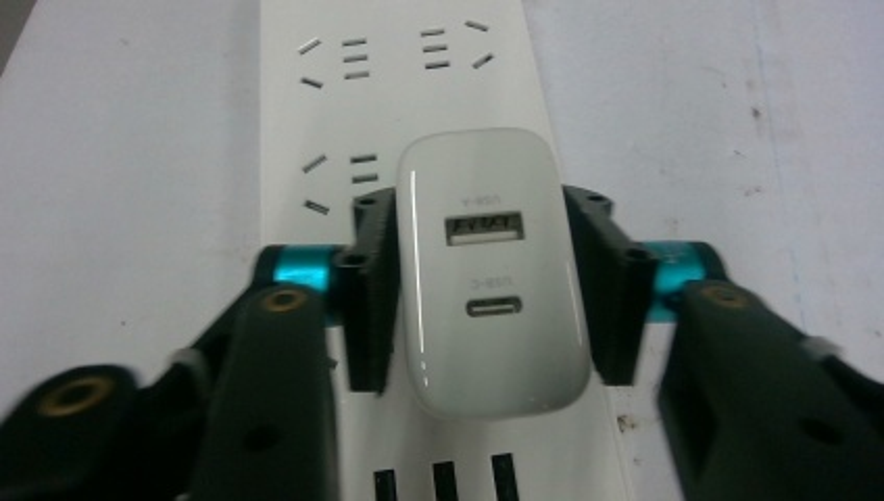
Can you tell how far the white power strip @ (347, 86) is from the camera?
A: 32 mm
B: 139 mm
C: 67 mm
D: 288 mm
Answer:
B
